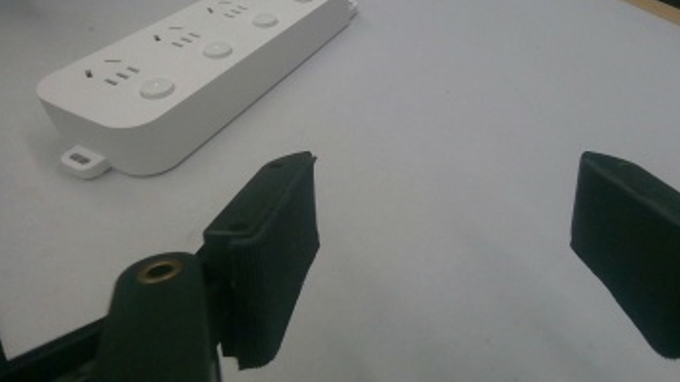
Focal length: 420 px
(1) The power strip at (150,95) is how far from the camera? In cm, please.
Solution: 19.9 centimeters, roughly.
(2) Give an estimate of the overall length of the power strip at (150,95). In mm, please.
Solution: 206 millimeters or so.
